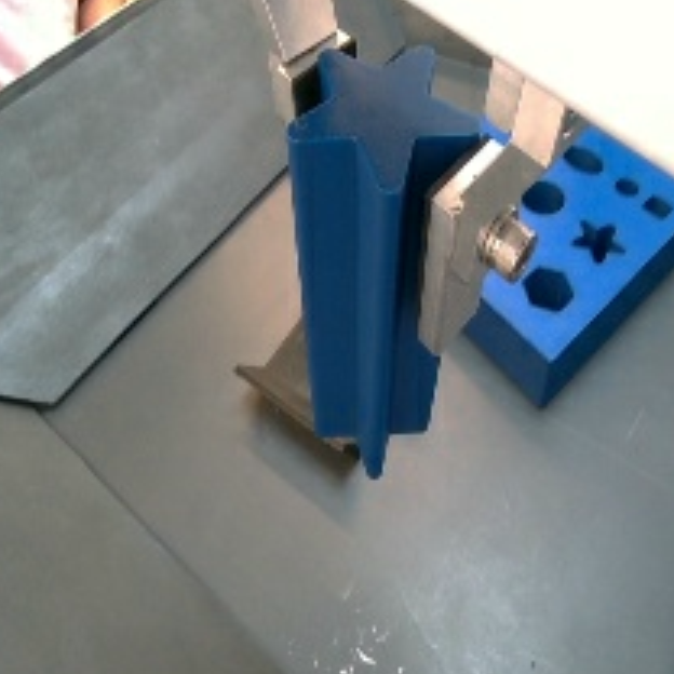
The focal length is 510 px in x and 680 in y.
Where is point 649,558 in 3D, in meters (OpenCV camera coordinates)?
(0.226, 0.121, 0.351)

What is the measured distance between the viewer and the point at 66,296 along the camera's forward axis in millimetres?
515

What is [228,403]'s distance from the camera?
1.560 feet

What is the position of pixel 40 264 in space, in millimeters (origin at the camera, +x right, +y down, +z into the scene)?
(-292, -54, 509)

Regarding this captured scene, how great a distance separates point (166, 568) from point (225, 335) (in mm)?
193

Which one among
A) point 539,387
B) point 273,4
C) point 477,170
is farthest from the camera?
point 539,387

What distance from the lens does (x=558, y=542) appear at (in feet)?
1.20

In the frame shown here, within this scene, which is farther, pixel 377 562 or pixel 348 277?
pixel 377 562

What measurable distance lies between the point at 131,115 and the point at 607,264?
0.51 metres

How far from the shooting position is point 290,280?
0.55 metres

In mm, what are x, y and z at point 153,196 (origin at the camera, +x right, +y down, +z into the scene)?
(-203, -117, 571)

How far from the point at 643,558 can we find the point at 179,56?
0.61 metres

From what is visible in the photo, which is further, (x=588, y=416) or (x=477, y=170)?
(x=588, y=416)

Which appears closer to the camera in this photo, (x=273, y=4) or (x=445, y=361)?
(x=273, y=4)

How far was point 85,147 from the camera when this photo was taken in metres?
0.55

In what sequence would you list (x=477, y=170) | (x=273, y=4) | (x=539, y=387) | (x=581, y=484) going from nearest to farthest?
1. (x=477, y=170)
2. (x=273, y=4)
3. (x=581, y=484)
4. (x=539, y=387)

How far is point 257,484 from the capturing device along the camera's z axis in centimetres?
42.7

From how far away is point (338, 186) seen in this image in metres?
0.12

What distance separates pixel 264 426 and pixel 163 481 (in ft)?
0.30

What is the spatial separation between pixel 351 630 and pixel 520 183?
0.31 m

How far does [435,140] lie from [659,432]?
389 millimetres

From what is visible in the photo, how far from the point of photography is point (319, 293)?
0.453 feet

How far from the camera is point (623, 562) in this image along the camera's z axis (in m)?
0.35
